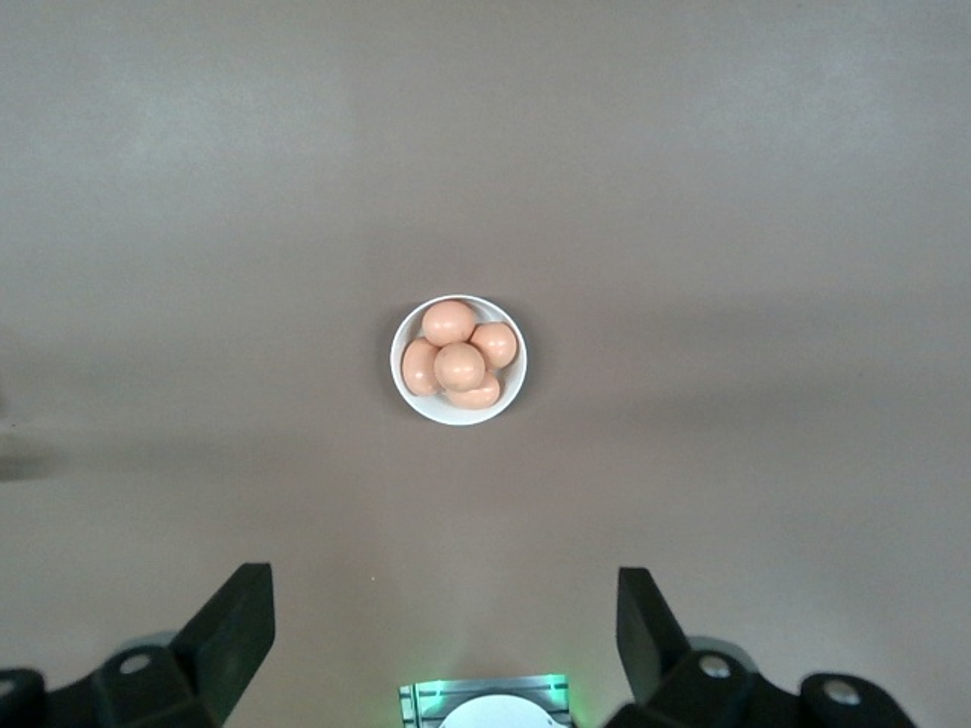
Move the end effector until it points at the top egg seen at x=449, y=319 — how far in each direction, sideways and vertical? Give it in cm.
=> Left: 2.0cm and up: 6.0cm
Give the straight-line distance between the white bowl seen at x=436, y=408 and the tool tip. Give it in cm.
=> 37.5cm
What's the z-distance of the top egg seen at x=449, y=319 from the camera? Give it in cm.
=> 50.2cm
